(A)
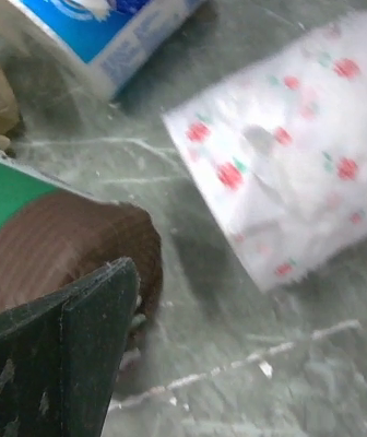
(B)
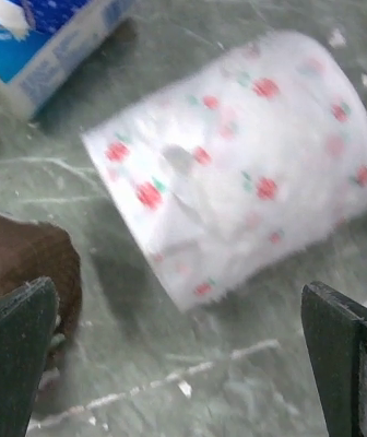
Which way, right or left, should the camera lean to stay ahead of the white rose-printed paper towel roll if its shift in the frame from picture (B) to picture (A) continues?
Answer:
Right
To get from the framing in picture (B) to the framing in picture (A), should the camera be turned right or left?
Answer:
Left
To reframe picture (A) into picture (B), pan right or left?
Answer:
Right
